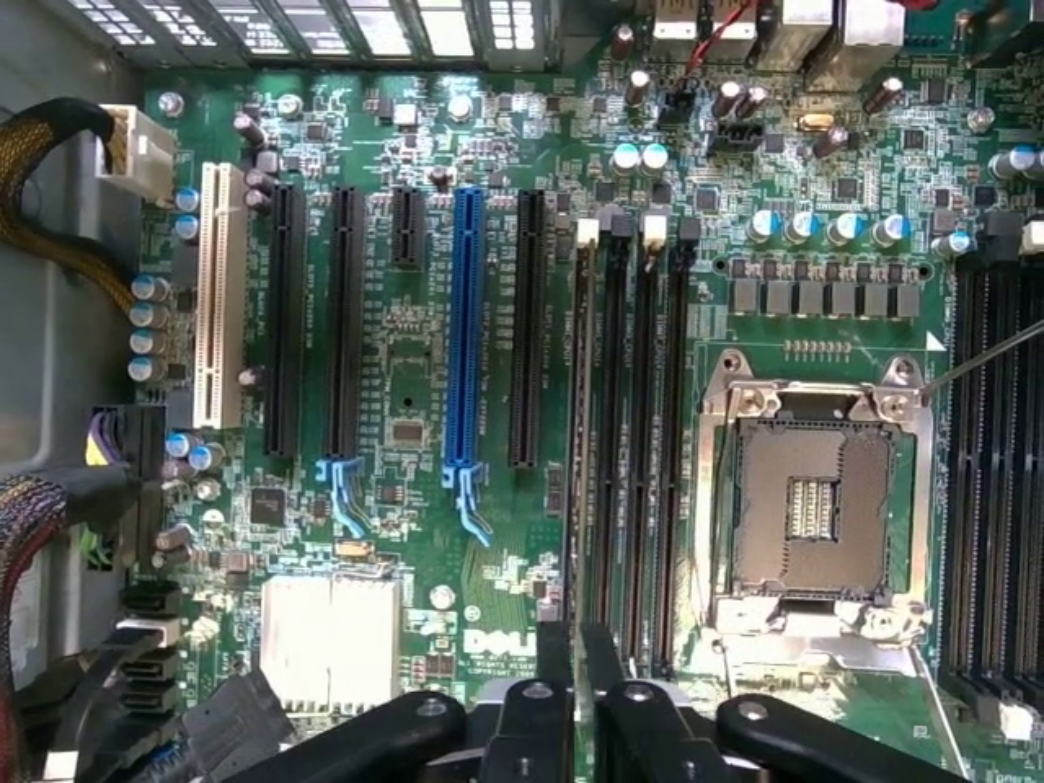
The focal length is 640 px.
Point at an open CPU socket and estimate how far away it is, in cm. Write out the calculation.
Position in the image: (811, 504)
Edge pixels: (809, 654), (819, 382)
Apparent size = sqrt((819 - 809)^2 + (654 - 382)^2) = 272 px
True size ≈ 8.8 cm
Depth = focal length * true size / apparent size = 640 * 8.8 / 272 = 20.7 cm
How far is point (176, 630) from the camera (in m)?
0.221
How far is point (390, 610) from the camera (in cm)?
20.9
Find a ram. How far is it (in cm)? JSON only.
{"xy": [581, 459], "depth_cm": 21.4}
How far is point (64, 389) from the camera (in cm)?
19.9
